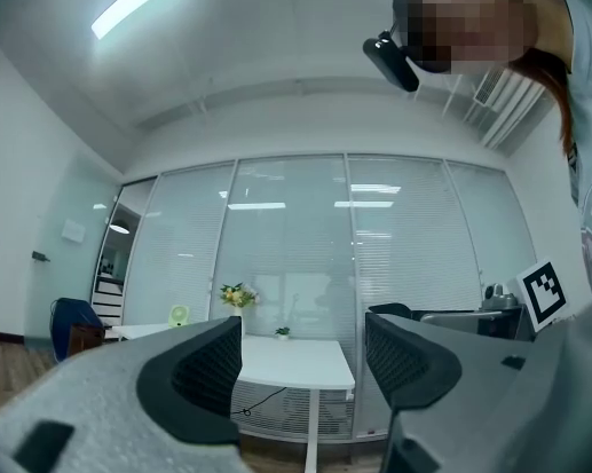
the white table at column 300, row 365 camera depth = 63.4 cm
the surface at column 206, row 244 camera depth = 137.3 cm
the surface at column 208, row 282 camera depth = 125.7 cm
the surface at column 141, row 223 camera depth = 153.1 cm
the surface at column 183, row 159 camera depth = 173.9 cm
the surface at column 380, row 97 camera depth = 178.1 cm
